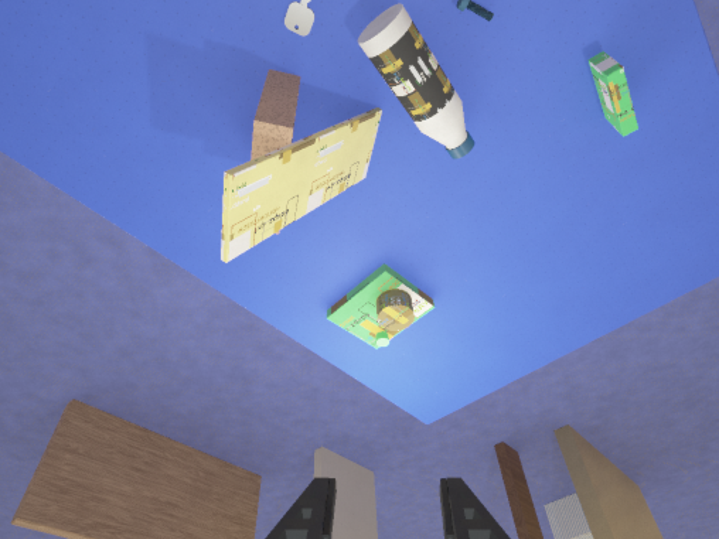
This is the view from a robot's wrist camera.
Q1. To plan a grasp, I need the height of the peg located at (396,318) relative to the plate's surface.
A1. Roughly 0.033 m

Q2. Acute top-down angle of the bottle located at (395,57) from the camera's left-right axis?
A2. Roughly 52 degrees

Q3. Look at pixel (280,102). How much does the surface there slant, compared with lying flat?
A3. Roughly 90 degrees

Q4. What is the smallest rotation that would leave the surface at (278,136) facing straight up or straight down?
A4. Roughly 0 degrees

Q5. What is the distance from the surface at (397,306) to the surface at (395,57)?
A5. Roughly 0.319 m

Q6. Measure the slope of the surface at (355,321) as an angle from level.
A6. Roughly 0 degrees

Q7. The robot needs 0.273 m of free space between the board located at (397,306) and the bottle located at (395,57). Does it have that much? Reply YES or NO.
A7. NO

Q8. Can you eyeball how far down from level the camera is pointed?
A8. Roughly 50 degrees

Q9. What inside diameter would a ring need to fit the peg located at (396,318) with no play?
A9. Roughly 0.052 m

